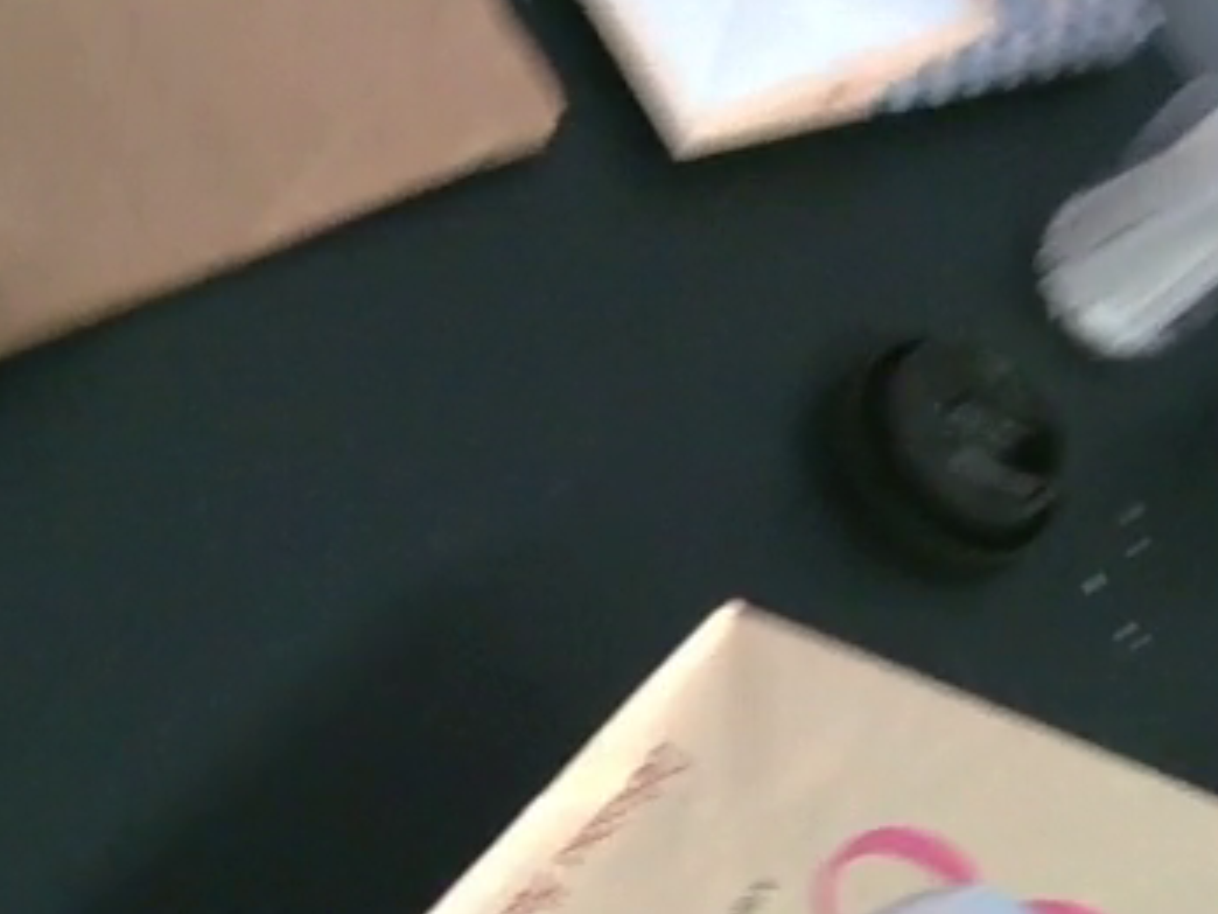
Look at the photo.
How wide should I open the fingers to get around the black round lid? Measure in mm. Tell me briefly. Around 82 mm across.
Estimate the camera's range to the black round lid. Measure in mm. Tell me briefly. Its depth is about 461 mm.
